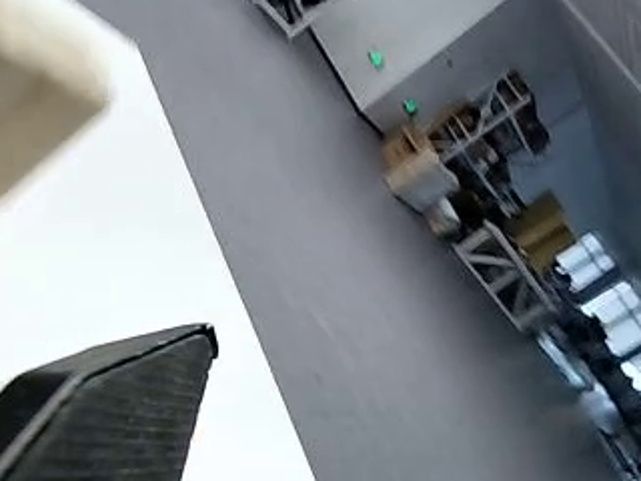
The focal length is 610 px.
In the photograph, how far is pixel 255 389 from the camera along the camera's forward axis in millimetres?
538

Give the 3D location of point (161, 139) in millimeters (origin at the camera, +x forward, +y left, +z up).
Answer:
(729, 172, 109)

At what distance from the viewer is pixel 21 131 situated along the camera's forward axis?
0.095m

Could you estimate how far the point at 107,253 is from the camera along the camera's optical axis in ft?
1.672

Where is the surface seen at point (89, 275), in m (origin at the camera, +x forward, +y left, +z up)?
(0.475, 0.165, -0.027)

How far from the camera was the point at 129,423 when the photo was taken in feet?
0.254

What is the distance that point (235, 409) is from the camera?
1.640ft

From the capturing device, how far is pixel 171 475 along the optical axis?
0.087 m

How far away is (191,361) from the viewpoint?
95 millimetres

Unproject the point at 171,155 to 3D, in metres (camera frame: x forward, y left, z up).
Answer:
(0.720, 0.160, 0.091)

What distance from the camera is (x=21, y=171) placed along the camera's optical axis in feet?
0.321

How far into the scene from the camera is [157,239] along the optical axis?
1.901ft
